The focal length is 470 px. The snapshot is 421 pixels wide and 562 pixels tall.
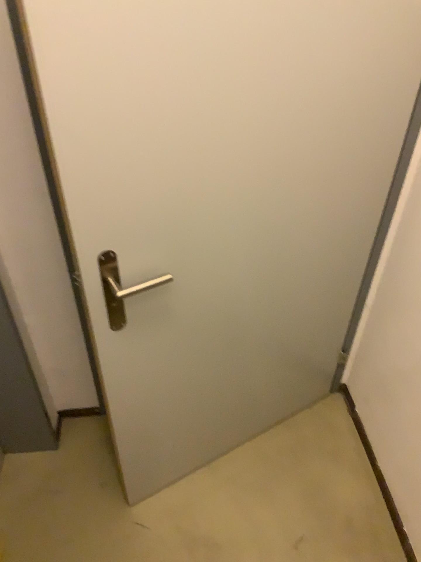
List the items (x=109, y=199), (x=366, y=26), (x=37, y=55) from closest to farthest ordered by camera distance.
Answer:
(x=37, y=55) < (x=109, y=199) < (x=366, y=26)

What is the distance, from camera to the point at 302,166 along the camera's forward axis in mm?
1134

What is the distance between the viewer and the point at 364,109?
3.71 feet

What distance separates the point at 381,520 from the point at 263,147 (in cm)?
134

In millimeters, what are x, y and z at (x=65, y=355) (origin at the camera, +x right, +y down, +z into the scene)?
(-516, 289, 1681)

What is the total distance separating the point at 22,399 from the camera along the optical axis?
1611 millimetres

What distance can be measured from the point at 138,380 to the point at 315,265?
62cm

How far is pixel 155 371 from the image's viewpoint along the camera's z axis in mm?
1280

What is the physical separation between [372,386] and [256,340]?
54cm

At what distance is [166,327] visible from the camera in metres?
1.20

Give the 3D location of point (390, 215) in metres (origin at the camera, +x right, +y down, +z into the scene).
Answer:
(0.55, -0.18, 1.43)

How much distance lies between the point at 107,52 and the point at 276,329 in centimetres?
98

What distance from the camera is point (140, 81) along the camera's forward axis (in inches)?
31.3

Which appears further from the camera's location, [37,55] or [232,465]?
[232,465]

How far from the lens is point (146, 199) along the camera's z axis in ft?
3.10

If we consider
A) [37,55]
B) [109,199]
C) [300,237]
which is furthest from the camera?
[300,237]

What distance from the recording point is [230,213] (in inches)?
43.1

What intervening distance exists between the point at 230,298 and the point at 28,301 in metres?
0.66

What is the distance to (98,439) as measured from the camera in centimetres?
182

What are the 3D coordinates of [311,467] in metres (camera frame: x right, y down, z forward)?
(0.38, 0.72, 1.75)

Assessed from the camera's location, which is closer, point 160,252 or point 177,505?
point 160,252

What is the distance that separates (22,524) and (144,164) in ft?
4.41

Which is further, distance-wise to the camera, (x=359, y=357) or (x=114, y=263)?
(x=359, y=357)
